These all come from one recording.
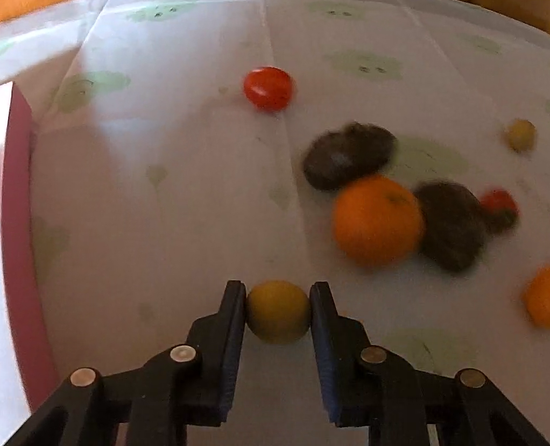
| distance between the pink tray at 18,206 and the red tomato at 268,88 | 15 cm |
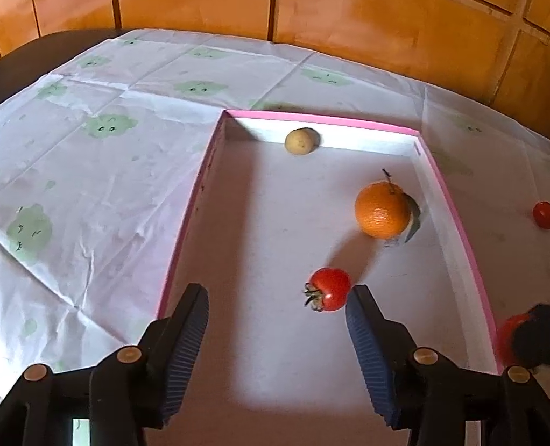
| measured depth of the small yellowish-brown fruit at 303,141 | 28 cm |
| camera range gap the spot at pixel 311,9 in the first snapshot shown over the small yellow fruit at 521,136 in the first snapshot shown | 7 cm |
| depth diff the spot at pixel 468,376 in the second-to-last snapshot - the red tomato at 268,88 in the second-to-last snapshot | -11 cm |
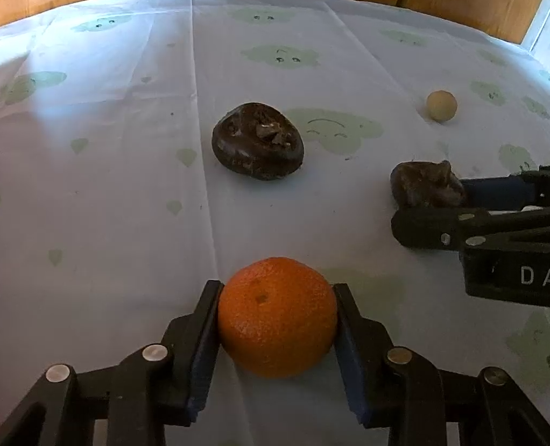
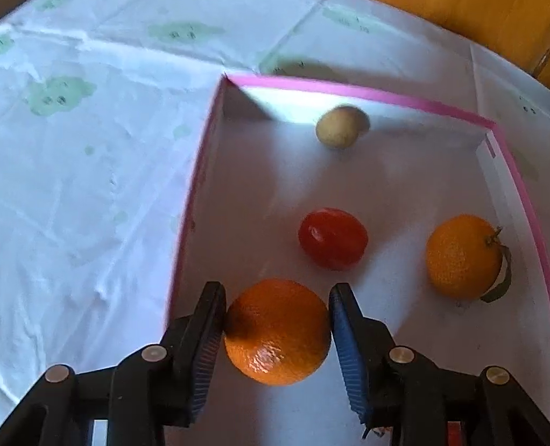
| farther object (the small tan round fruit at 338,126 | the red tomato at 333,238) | the small tan round fruit |
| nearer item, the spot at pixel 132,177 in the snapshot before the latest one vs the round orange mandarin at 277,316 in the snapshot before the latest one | the round orange mandarin at 277,316 in the snapshot before the latest one |
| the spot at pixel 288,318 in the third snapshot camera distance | 9 cm |
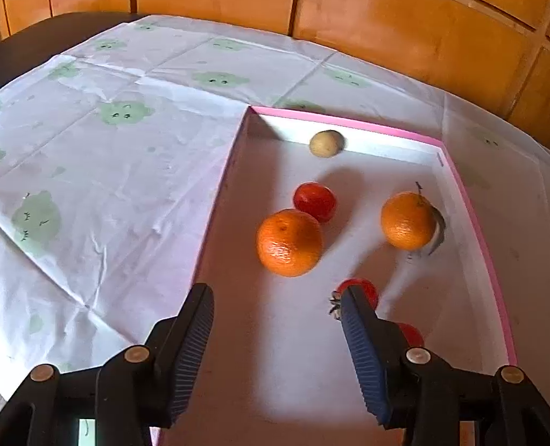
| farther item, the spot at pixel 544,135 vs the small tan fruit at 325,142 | the spot at pixel 544,135 |
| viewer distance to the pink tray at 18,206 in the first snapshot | 13 cm |
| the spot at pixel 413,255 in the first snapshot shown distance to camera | 15 cm |
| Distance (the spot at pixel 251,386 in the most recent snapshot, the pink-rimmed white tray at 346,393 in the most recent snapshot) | 5 cm |
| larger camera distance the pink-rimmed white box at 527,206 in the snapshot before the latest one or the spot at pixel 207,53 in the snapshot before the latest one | the spot at pixel 207,53 in the snapshot before the latest one |
